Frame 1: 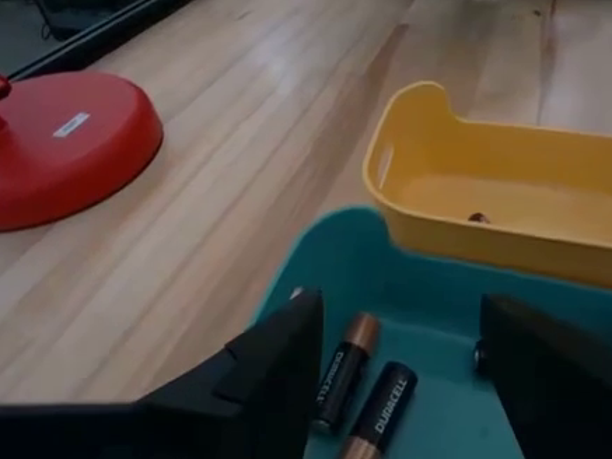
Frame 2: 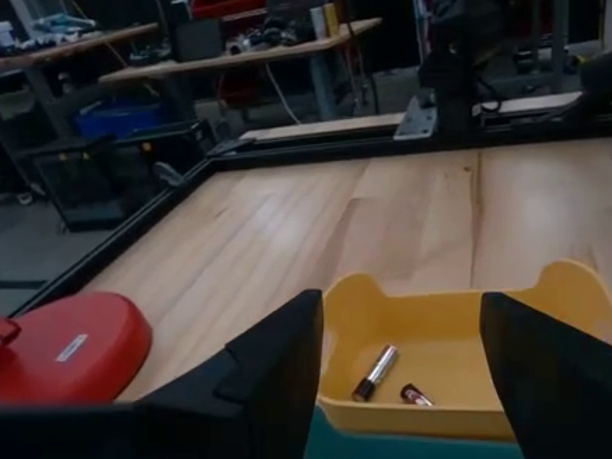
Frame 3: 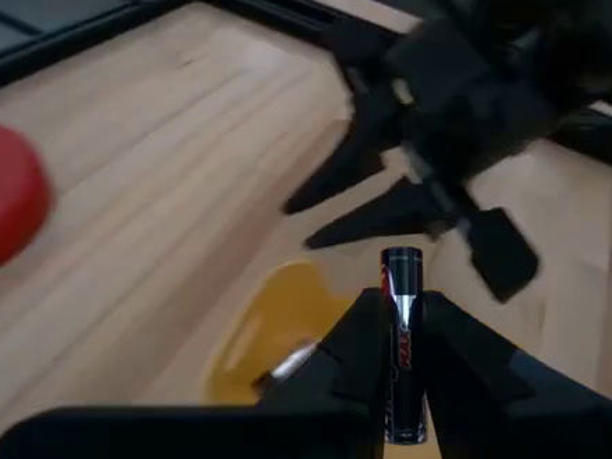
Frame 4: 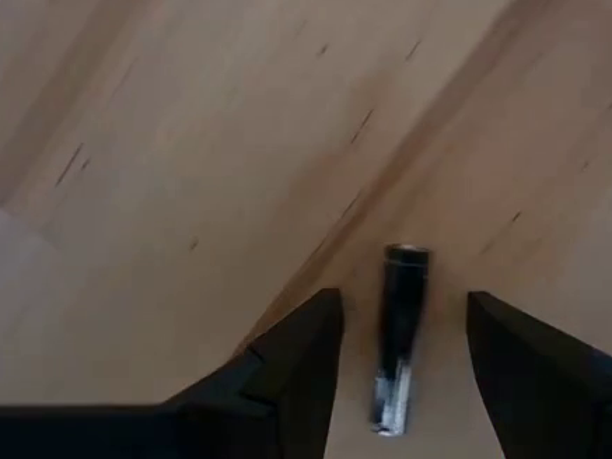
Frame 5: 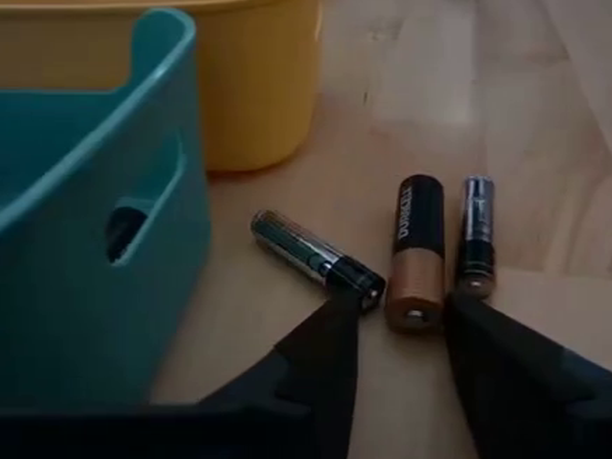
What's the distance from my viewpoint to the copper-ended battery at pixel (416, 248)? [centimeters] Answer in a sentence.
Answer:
That's 11.3 cm.
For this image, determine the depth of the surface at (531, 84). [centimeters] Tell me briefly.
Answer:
Around 20.3 cm.
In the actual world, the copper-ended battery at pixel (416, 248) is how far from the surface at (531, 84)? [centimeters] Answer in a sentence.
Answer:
I'd say 14.1 cm.
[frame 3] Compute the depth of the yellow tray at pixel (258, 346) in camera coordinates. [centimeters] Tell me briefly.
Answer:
Close to 25.3 cm.
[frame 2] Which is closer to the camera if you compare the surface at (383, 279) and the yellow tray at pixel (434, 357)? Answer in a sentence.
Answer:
The yellow tray at pixel (434, 357) is the nearer one.
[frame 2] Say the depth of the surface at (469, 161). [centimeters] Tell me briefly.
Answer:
52.1 cm, roughly.
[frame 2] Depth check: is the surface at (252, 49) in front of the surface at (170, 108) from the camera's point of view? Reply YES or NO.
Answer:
YES
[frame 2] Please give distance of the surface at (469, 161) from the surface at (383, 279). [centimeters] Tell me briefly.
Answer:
Close to 23.2 cm.
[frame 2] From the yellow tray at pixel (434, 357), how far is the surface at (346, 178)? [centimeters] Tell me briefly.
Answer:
Close to 32.6 cm.
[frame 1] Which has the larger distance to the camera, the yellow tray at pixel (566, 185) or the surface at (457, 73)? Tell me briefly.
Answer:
Looks like the surface at (457, 73).
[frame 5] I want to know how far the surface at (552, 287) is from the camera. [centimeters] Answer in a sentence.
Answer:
It's about 11.6 cm away.
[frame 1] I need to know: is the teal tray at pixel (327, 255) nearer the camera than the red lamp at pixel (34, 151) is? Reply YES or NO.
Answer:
YES
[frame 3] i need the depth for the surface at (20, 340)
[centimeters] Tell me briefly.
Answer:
Roughly 26.9 cm from the viewpoint.
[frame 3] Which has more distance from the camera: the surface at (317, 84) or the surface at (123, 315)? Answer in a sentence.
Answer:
The surface at (317, 84) lies farther out.
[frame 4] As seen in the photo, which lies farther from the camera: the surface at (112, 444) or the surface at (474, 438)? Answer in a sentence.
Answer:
The surface at (474, 438) lies farther out.
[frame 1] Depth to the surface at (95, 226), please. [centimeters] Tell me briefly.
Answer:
Looks like 27.6 cm.
